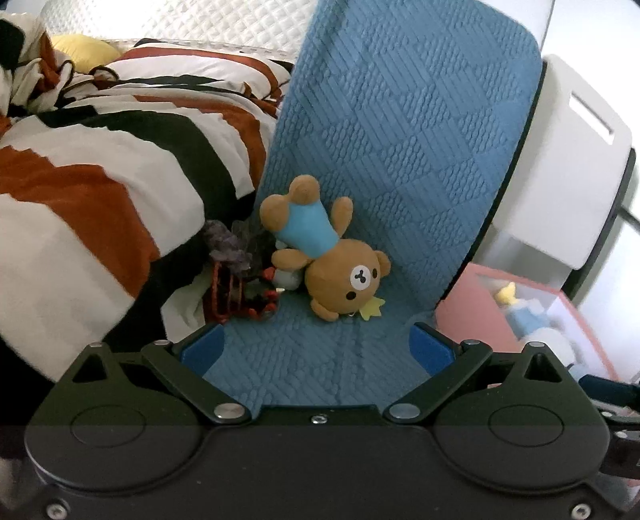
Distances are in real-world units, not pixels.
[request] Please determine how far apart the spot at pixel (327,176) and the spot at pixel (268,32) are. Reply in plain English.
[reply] The straight-line distance between the spot at pixel (327,176) and the spot at pixel (268,32) is 88 cm.
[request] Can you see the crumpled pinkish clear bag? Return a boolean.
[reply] false
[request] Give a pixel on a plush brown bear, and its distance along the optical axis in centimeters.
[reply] (320,256), 44 cm
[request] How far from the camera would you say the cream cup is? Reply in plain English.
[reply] I can't spot any cream cup.
